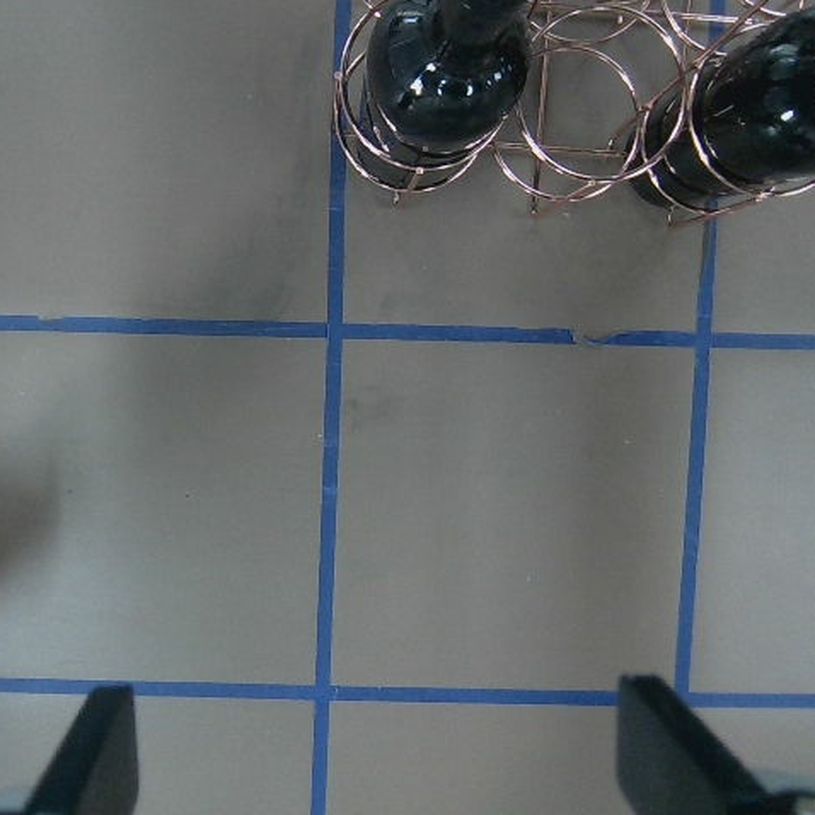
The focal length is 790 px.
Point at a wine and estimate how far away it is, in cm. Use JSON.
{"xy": [447, 57], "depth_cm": 31.3}
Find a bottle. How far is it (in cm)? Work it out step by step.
Pixel: (773, 108)
Opposite edges: (731, 54), (768, 189)
Size in the image = sqrt((768 - 731)^2 + (189 - 54)^2) = 140 px
Physical size: about 6.6 cm
Distance from the camera = focal length * physical size / size in the image = 790 * 6.6 / 140 = 37.2 cm
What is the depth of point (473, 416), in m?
0.509
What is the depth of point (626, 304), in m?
0.504
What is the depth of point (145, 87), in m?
0.494
